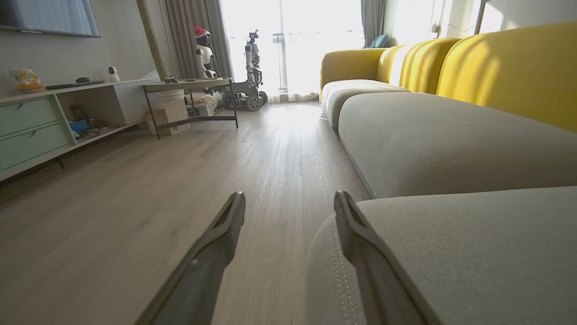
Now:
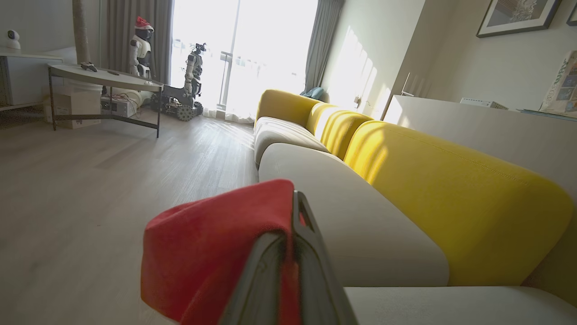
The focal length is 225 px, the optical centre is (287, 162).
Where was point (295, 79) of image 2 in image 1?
[352, 36]
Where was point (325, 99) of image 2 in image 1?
[393, 44]
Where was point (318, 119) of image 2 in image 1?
[391, 65]
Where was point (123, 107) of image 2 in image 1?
[204, 110]
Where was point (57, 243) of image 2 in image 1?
[186, 214]
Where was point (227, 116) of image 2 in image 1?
[290, 97]
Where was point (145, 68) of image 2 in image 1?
[212, 73]
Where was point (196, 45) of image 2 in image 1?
[250, 34]
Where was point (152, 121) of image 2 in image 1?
[230, 114]
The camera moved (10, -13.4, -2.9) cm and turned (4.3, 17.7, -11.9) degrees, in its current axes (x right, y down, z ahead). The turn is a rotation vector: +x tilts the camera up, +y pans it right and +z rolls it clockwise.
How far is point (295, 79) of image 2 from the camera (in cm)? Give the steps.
In image 1: (352, 36)
Lens distortion: small
Without the rotation = (352, 36) rotated by (-4.3, -17.7, 11.9) degrees = (301, 71)
Disparity in y = 71 - 79 = -8 px, too small to triangulate
Depth by eye ≈ 387.0 cm
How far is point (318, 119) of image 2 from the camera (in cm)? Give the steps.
In image 1: (391, 65)
Lens distortion: small
Without the rotation = (391, 65) rotated by (-4.3, -17.7, 11.9) degrees = (328, 106)
Disparity in y = 106 - 119 = -13 px
Pixels from centre = 106 - 162 = -56 px
Depth = (focal length * move down - pixels from centre * move ahead) / disparity = (225 * (-13.4) - (-56) * (-2.9)) / (-13) = (-3015 - 162.4) / (-13) = -3177.4 / (-13) = 244.4 cm
